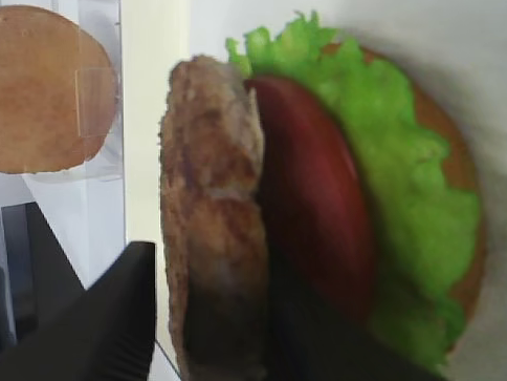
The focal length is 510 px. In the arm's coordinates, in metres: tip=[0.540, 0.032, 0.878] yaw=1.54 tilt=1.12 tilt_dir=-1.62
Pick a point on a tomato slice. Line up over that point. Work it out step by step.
Tomato slice: pixel (312, 197)
Spot straight below the gripper: (367, 228)
Offset right in the image ~ 0.012 m (measured in the arm's xy plane; from this camera angle, the point appears left of the landing spot)
Offset up in the image ~ 0.020 m
Image right, in the arm's axes = (cos(yaw), sin(yaw)) = (cos(1.54), sin(1.54)) = (0.031, 1.000)
Image up, in the arm's axes = (-sin(yaw), cos(yaw)) = (-1.000, 0.031)
Move = offset right * image right + offset up * image up = 0.012 * (0.031, 1.000) + 0.020 * (-1.000, 0.031) = (-0.020, 0.013) m
Goal = tip + move = (0.540, 0.032) + (-0.020, 0.013) = (0.520, 0.045) m
Length of the move = sqrt((-0.020)**2 + 0.013**2) = 0.024 m
Lined up to begin with (within 0.02 m)? 0.024 >= 0.02, so no
